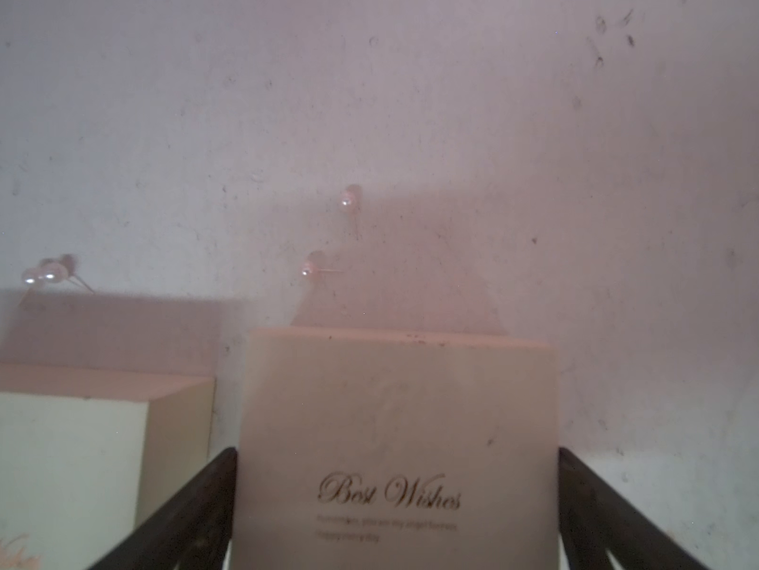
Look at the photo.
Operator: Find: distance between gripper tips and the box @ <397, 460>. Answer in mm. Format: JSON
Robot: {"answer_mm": 13}
